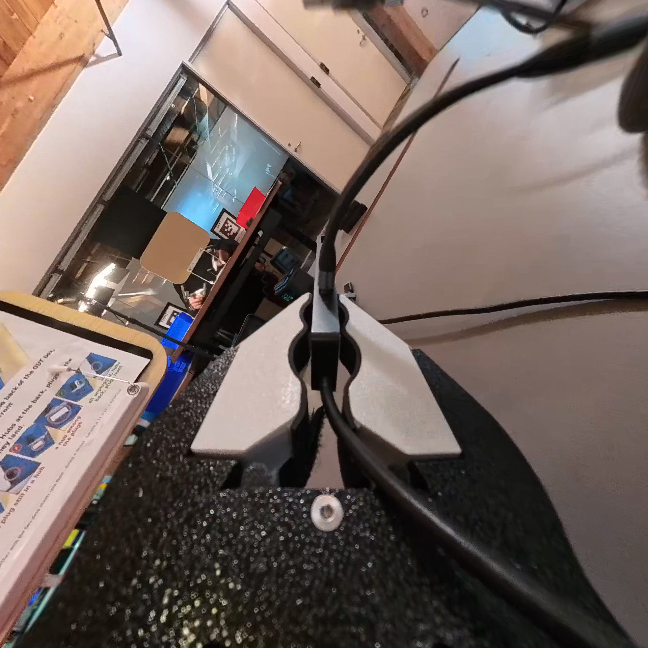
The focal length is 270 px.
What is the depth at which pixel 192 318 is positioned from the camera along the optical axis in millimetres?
1983

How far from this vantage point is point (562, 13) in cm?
27.5

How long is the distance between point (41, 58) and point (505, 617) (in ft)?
15.28

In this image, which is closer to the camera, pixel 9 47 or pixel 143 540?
pixel 143 540

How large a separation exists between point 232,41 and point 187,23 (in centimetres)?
49.5

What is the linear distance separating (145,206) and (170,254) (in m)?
0.24

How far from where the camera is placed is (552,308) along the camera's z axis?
144mm

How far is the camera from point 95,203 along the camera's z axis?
10.098 ft

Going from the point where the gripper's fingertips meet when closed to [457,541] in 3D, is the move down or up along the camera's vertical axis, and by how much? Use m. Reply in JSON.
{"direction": "down", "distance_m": 0.052}

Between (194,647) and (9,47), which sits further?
(9,47)

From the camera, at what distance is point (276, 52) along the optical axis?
3.52 meters

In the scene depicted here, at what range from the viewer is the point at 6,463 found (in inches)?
10.10

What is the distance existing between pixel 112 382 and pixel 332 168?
440.6 cm

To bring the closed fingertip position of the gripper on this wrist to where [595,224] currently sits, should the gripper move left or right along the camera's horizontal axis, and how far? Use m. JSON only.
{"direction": "right", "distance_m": 0.147}

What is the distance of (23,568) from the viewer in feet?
0.72

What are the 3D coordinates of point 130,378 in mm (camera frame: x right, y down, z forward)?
(-230, 64, 323)

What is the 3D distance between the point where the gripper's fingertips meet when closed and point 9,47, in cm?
452.1

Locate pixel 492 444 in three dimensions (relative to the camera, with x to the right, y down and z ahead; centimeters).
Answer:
(4.1, 2.9, 6.6)

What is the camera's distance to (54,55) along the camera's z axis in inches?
106.11

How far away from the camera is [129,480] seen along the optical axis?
5.8 cm

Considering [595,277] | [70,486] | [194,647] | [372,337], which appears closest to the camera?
[194,647]

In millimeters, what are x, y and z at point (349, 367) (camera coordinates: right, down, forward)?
(10, 17, 106)

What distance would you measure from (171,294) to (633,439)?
400.2cm

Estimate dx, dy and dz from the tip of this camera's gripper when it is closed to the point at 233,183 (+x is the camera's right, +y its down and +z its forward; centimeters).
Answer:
(-120.3, -183.9, 344.2)

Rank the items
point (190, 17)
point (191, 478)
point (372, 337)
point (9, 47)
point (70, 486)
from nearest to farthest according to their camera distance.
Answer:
1. point (191, 478)
2. point (372, 337)
3. point (70, 486)
4. point (9, 47)
5. point (190, 17)

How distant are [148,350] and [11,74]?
4.31 meters

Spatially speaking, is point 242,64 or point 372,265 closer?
point 372,265
